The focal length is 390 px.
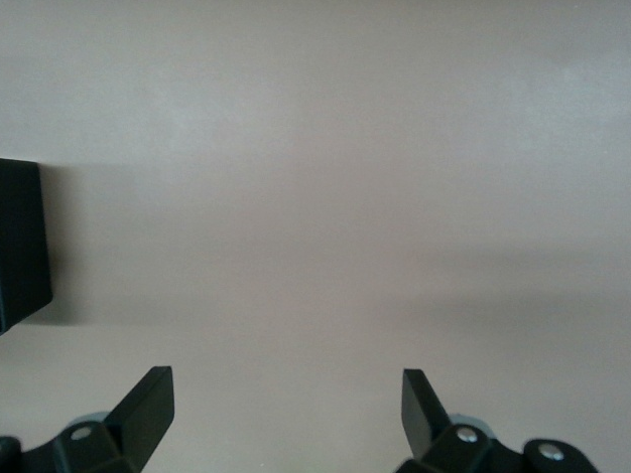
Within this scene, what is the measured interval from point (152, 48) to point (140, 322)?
0.410 meters

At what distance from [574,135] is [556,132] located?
0.93 inches

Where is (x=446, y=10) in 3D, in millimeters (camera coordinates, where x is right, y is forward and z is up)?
(172, 510, 299)

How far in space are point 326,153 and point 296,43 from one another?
0.153m

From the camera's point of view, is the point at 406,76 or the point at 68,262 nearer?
the point at 406,76

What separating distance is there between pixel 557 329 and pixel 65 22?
838 mm

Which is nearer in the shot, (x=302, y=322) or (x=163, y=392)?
(x=163, y=392)

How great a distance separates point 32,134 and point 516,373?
812mm

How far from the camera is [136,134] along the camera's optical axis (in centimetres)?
56.6

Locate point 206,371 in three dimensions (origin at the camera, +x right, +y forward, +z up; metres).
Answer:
(-0.175, 0.623, -0.217)

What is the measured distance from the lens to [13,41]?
55.7 centimetres

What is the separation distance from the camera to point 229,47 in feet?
1.763

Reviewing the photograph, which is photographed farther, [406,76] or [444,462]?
[406,76]

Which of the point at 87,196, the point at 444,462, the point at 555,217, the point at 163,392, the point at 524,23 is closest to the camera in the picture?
the point at 444,462

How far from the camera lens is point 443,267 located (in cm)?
56.9

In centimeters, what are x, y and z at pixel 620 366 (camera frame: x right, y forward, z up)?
(45.6, 57.5, -19.5)

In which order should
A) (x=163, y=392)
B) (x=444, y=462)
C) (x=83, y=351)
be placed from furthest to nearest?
(x=83, y=351)
(x=163, y=392)
(x=444, y=462)

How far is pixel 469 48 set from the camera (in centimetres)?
51.6

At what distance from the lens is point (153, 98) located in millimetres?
556

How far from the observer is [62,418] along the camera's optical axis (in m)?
0.654

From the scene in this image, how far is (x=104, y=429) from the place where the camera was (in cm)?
10.8

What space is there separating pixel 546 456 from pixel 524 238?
0.522m

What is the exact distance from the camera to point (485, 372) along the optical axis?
23.25 inches
